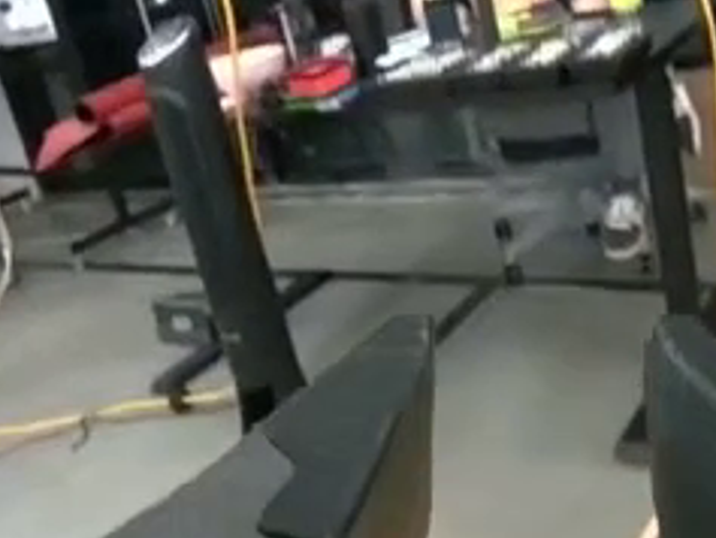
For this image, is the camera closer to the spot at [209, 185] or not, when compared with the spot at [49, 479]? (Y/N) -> Y
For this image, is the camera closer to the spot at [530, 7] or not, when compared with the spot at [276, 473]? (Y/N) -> N
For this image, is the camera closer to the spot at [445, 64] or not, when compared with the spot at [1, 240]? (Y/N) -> Y
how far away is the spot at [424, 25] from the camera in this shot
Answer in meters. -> roughly 2.17 meters
